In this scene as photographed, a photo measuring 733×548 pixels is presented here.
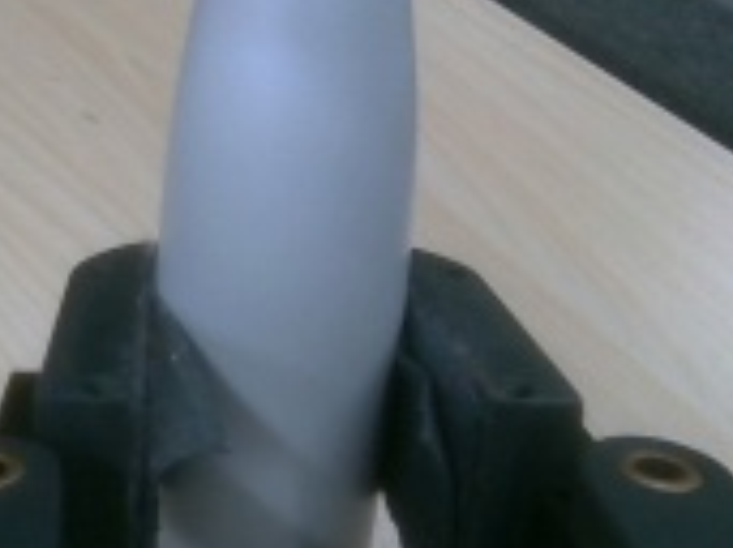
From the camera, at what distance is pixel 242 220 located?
0.083m

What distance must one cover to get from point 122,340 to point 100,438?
1.2cm

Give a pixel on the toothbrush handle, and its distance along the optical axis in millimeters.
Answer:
(280,366), 87 millimeters

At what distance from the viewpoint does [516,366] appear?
0.084 m

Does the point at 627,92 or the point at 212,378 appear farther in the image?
the point at 627,92

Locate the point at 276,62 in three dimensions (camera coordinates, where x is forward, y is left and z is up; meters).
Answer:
(0.079, 0.008, 0.018)

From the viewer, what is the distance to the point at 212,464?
90 millimetres

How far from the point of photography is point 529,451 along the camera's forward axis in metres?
0.079

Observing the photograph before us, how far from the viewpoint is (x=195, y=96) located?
8.3cm

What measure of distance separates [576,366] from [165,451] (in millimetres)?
283

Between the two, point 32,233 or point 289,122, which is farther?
point 32,233

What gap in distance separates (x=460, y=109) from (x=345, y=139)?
0.357 metres

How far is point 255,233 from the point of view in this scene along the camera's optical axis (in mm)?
83

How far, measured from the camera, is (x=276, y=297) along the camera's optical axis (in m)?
0.085

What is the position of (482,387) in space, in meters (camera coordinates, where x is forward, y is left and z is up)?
(0.080, -0.009, -0.009)

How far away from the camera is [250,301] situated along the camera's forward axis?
0.278 feet

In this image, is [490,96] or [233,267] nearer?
[233,267]

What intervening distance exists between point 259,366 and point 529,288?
0.965ft
